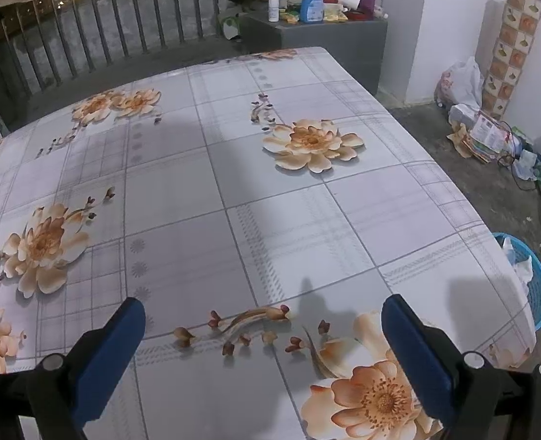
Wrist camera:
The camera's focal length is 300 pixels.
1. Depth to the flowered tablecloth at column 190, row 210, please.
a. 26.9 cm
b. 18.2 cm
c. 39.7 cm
a
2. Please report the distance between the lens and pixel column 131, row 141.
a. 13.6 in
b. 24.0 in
a
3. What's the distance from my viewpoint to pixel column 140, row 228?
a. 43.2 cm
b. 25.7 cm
b
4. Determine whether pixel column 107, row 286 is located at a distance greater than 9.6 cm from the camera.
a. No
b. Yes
b
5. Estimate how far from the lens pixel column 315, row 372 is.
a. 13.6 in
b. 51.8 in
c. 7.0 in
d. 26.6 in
c
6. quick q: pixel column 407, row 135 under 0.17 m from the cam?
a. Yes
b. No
b
